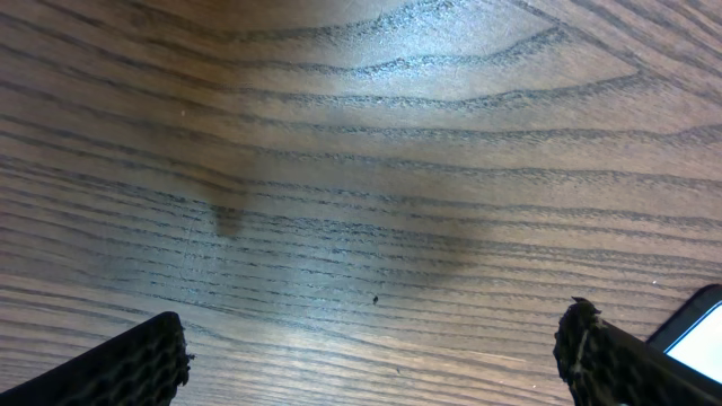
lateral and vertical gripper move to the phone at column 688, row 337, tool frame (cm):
right 14.5, down 5.1
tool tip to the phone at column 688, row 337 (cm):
16.1
